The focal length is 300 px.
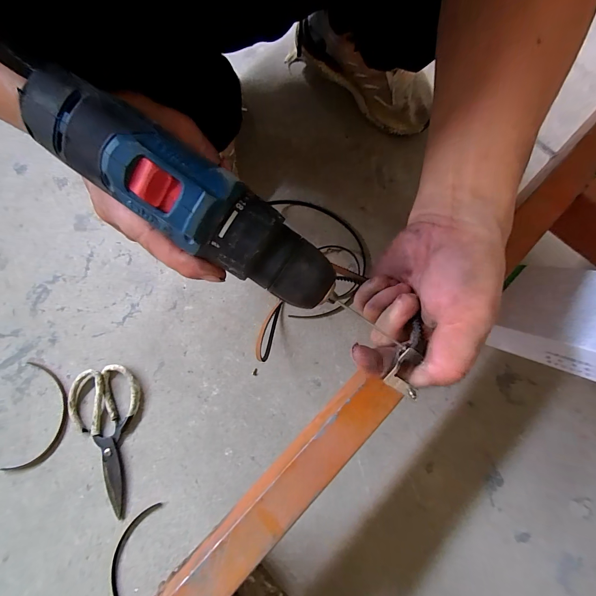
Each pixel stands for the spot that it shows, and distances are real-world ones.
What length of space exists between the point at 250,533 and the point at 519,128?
35.8cm

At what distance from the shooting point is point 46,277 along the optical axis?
458mm

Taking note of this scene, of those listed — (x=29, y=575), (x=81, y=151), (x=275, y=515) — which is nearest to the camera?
(x=81, y=151)

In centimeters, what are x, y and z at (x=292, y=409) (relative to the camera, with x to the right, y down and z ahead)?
(-1.0, 16.5, 43.6)

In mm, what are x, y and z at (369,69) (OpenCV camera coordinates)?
(111, -366, 511)

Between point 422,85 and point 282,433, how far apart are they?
0.605 metres

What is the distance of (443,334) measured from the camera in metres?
0.188

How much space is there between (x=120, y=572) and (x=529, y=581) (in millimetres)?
542

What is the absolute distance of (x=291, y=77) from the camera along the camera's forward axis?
0.588 metres

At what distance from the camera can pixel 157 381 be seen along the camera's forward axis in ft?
1.414

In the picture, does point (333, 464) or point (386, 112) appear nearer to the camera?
point (333, 464)

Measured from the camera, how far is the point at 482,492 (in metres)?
0.425

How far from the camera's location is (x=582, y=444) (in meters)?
0.452

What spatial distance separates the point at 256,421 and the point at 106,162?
14.87 inches

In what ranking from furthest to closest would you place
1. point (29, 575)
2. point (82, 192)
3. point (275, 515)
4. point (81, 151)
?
1. point (82, 192)
2. point (29, 575)
3. point (275, 515)
4. point (81, 151)

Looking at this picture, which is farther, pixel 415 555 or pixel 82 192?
pixel 82 192

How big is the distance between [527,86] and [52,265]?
1.996 ft

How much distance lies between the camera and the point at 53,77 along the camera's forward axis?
0.139 metres

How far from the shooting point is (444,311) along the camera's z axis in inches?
7.45

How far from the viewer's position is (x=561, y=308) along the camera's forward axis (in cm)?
30.2

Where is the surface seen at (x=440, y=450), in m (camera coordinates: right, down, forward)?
(0.200, 0.220, 0.434)

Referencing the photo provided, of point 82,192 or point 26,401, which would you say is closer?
point 26,401

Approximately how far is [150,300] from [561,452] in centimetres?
64.5
